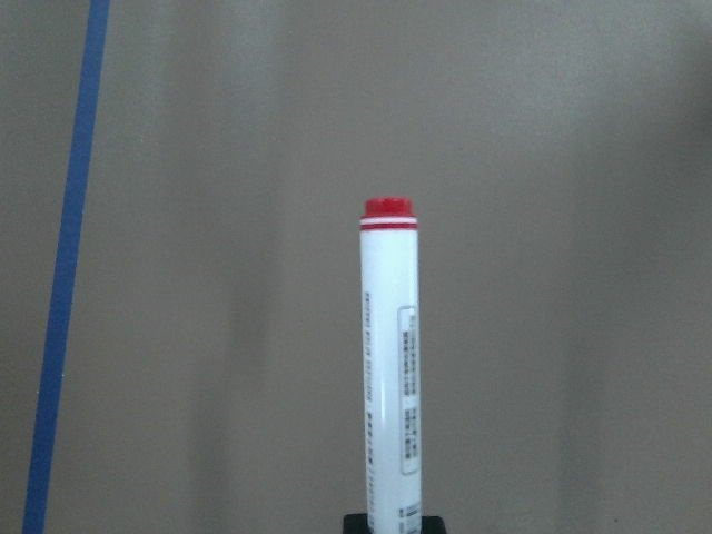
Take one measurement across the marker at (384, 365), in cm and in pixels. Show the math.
True size ≈ 1.3 cm
Opposite edges: (364, 366), (418, 365)
Apparent size = √((418 − 364)² + (366 − 365)²) = 54 px
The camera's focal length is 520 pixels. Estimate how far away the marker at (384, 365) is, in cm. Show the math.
Distance from the camera = focal length × true size ÷ apparent size = 520 × 1.3 ÷ 54 = 12.5 cm
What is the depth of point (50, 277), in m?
0.249
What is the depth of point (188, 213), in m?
0.255
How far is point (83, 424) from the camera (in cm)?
24.7
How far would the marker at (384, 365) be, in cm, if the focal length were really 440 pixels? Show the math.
Distance from the camera = focal length × true size ÷ apparent size = 440 × 1.3 ÷ 54 = 10.6 cm
